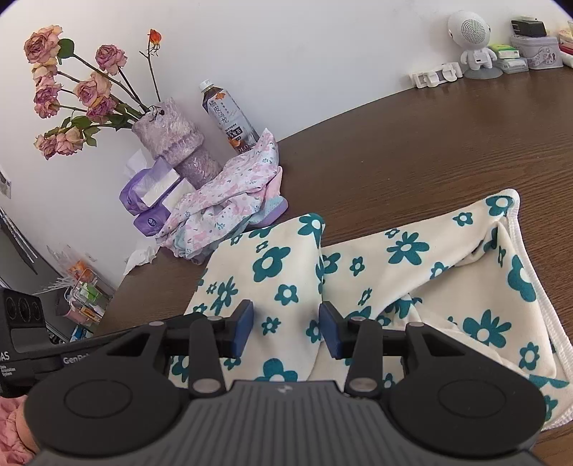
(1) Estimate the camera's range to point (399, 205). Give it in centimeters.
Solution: The camera is 23.6 centimeters from point (399, 205).
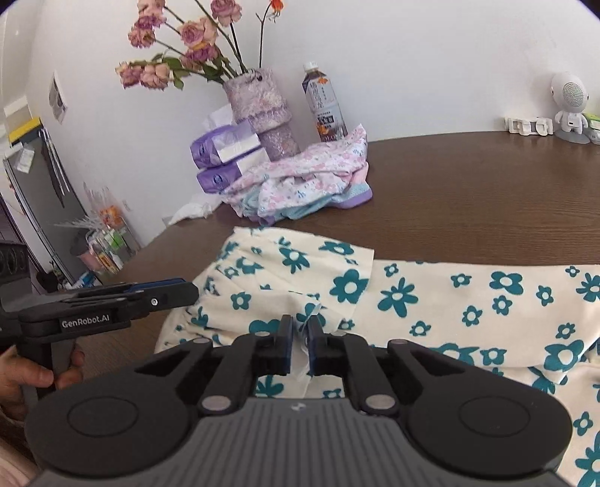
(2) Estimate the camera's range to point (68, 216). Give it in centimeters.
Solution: The camera is 201.2 centimeters from point (68, 216).
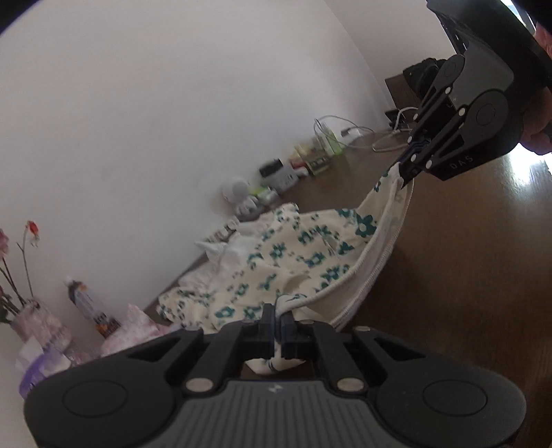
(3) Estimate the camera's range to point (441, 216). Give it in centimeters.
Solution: The camera is 26.1 centimeters from point (441, 216).
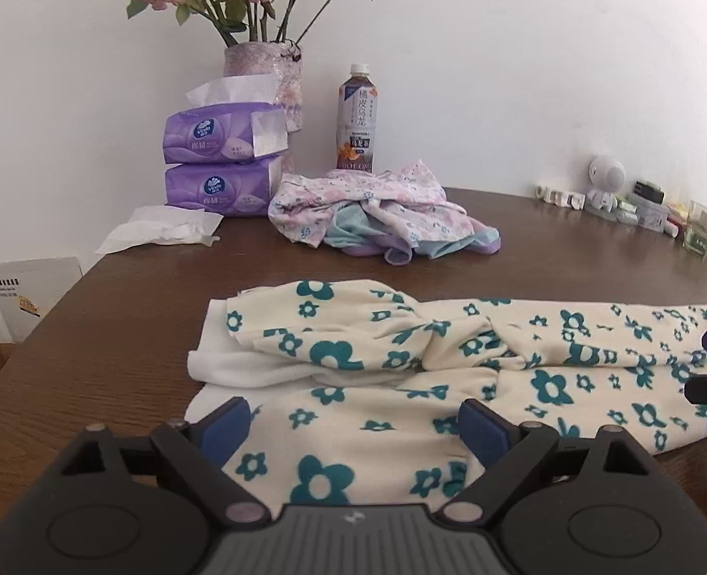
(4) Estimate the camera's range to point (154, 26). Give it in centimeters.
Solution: The camera is 50.0 centimeters from point (154, 26).
